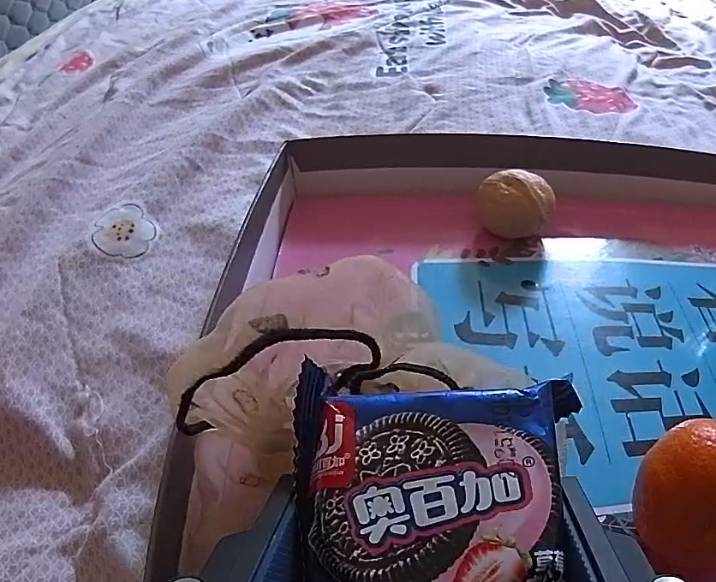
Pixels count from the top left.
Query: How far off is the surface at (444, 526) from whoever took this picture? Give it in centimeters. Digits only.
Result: 9.3
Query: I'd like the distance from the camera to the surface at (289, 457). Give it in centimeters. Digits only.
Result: 11.3
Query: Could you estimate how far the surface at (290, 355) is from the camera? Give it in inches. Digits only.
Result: 4.6
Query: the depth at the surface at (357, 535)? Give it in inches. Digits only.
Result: 3.7
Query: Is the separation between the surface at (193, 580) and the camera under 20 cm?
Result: yes
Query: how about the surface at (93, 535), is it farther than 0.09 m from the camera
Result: yes
